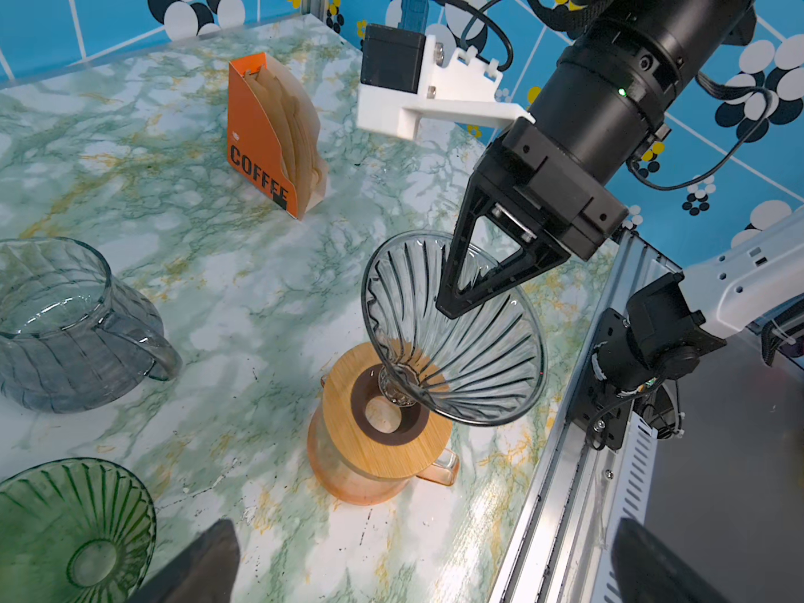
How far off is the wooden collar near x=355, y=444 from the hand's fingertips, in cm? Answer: 17.6 cm.
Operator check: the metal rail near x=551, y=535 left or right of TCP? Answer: Right.
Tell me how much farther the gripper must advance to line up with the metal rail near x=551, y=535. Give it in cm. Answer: 18.6 cm.
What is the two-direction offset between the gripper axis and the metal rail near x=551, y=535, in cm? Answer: Right: 13.0 cm; down: 26.2 cm.
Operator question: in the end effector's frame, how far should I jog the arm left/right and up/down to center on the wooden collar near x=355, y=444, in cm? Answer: Left: 4.3 cm; down: 10.2 cm.
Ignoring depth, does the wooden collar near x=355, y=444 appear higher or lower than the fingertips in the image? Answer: Higher.
